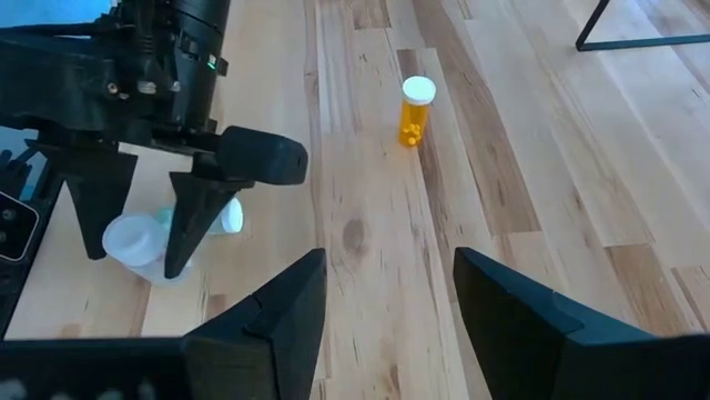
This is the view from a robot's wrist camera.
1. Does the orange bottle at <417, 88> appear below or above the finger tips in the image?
above
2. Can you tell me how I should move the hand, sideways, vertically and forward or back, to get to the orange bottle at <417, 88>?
right 0.032 m, up 0.040 m, forward 0.200 m
